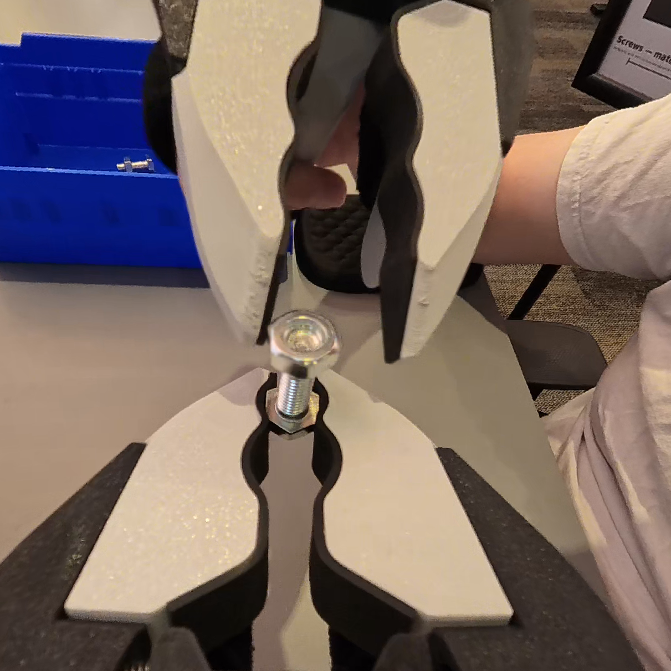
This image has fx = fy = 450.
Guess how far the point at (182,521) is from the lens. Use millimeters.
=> 71 mm
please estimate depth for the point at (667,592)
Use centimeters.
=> 28.4 cm
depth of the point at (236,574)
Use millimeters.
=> 62 mm
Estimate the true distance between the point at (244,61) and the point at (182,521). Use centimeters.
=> 9.3 cm
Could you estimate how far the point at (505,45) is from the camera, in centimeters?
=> 12.9 cm
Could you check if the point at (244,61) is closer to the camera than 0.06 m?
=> no
